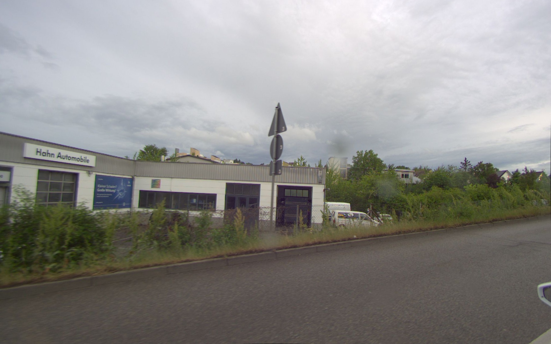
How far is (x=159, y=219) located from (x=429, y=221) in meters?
7.62

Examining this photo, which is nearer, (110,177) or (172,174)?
(110,177)

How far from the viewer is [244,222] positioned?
712 cm

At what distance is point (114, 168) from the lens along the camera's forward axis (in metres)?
23.2

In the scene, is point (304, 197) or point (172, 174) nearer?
point (172, 174)

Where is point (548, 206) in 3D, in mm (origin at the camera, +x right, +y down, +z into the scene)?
(13195, 1537, 13747)

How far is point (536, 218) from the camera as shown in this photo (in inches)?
445

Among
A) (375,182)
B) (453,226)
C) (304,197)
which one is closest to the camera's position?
(453,226)

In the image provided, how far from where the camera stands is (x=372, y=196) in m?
40.5

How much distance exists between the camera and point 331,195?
1690 inches

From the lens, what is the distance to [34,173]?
16.3 meters

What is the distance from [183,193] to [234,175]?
4.90 meters

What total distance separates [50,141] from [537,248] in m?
22.7

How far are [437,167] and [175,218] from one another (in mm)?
86939

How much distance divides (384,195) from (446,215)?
3067 centimetres

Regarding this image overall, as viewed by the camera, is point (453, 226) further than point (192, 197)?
No

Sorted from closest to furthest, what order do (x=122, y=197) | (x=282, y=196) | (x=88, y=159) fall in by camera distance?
1. (x=88, y=159)
2. (x=122, y=197)
3. (x=282, y=196)

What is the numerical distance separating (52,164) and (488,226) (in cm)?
2260

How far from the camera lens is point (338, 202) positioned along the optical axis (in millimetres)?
39959

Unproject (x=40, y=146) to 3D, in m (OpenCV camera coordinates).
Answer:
(-13.78, -1.52, 16.40)

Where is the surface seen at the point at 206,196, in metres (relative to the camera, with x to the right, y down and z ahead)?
(-6.36, 1.92, 25.12)

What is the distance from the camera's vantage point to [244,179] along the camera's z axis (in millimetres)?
24913

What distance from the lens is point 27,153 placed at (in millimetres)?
15657
